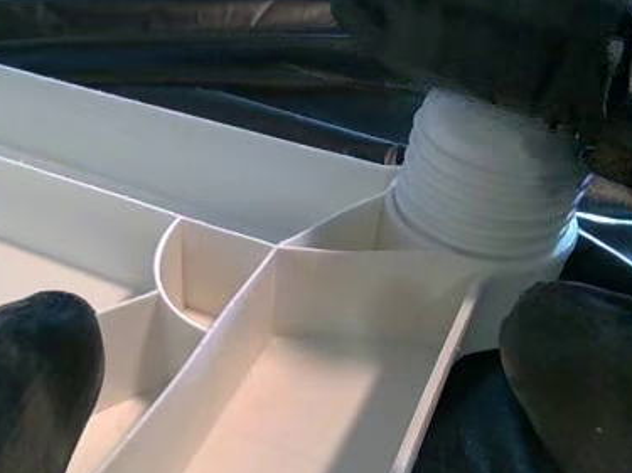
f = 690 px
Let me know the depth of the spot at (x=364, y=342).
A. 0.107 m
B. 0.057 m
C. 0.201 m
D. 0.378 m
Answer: C
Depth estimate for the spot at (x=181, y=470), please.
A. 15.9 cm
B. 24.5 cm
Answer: A
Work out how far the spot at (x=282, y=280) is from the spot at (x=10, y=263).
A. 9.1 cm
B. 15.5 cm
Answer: A
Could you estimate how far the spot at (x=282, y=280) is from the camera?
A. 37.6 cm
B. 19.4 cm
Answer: B
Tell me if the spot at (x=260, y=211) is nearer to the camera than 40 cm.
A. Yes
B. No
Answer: A
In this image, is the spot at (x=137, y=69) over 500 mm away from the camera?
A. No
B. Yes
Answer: A
